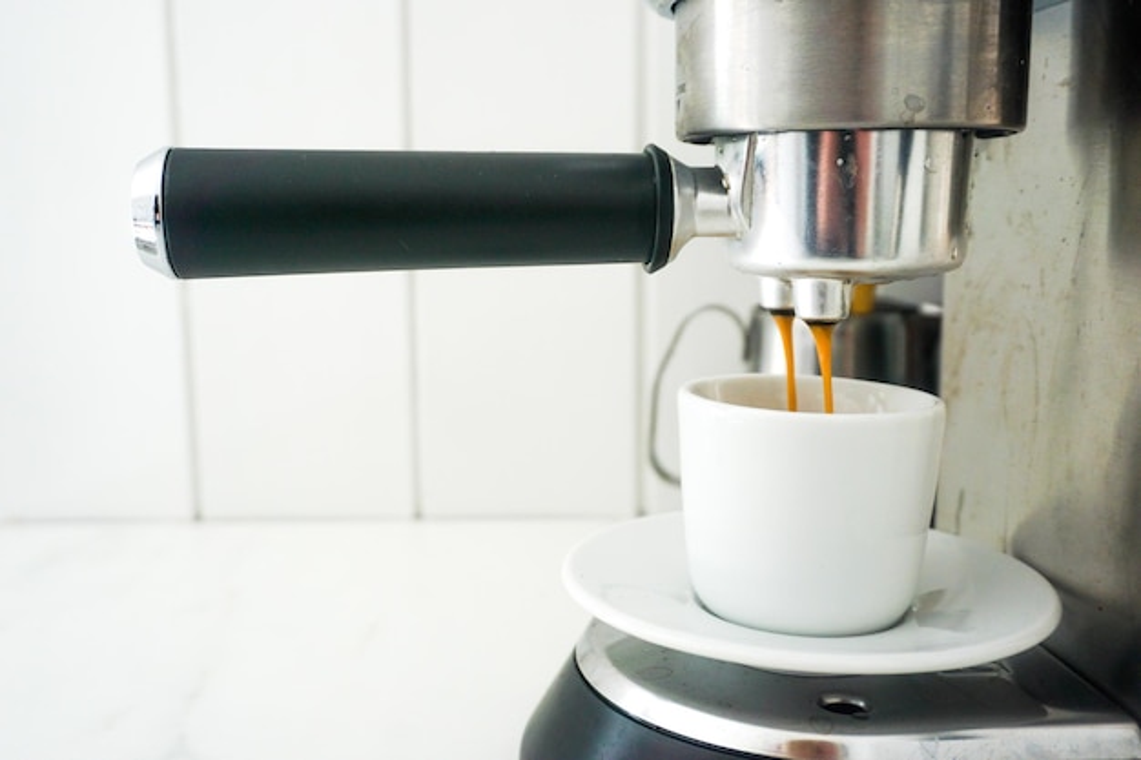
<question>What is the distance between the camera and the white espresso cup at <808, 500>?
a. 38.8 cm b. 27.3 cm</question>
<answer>a.</answer>
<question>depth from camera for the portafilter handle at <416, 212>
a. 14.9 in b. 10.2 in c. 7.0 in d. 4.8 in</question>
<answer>a.</answer>
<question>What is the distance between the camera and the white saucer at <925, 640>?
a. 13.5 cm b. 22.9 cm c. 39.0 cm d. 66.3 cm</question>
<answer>c.</answer>
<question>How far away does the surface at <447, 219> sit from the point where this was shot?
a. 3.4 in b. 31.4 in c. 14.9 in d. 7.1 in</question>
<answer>c.</answer>
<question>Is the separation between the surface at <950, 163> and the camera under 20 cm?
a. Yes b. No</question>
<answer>b.</answer>
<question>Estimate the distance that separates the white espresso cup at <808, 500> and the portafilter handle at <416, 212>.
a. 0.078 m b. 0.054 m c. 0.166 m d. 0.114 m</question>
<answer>d.</answer>
